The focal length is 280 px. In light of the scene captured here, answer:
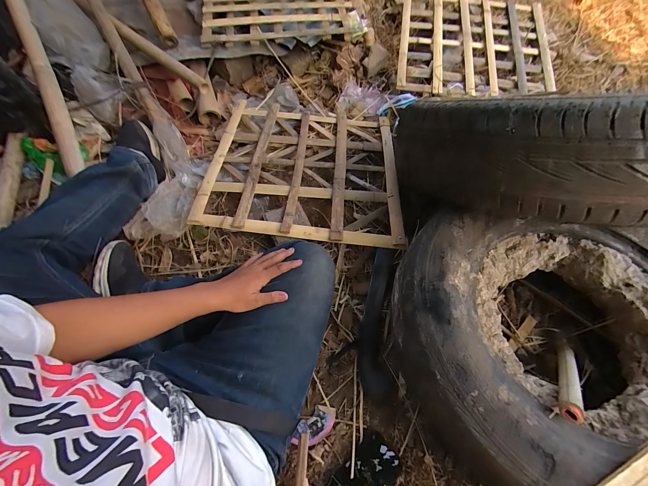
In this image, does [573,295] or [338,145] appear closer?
[573,295]

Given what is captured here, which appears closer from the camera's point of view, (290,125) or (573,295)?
(573,295)

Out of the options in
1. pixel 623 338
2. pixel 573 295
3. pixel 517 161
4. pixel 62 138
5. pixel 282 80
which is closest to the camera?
pixel 517 161

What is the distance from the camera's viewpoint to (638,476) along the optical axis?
32.4cm

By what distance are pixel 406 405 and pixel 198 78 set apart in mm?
1022

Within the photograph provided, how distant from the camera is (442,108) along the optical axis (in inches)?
20.01

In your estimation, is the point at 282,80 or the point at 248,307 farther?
the point at 282,80

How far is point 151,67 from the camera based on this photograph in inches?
37.44

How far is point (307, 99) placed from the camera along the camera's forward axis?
3.470ft

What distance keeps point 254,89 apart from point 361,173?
613 mm

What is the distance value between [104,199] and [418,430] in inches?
32.78

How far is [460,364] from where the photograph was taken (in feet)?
1.28

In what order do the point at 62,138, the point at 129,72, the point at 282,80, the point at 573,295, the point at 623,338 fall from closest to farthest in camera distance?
the point at 623,338, the point at 573,295, the point at 62,138, the point at 129,72, the point at 282,80

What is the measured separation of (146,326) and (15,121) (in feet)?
2.81

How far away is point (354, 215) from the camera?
0.77 m

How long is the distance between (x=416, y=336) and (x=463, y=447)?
0.16m

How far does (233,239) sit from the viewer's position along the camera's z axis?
72.7cm

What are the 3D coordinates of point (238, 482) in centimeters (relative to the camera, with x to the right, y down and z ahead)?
(-11.3, 31.6, 36.9)

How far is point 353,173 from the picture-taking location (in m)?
0.83

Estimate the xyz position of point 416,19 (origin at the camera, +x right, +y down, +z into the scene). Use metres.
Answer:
(0.407, -0.981, 1.226)

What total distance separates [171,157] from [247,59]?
488 millimetres

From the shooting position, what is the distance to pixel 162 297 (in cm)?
42.8

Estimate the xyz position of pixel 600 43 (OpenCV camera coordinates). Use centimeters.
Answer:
(109.7, -79.1, 110.7)
